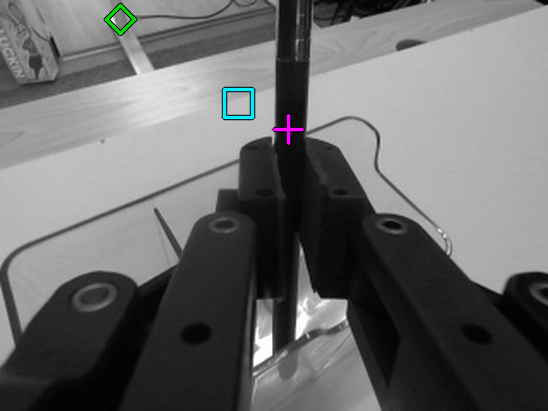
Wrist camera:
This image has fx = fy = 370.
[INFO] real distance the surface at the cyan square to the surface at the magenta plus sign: 21.8 cm
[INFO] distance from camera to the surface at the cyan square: 30.8 cm
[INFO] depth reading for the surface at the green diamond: 148.7 cm
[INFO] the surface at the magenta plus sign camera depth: 10.2 cm
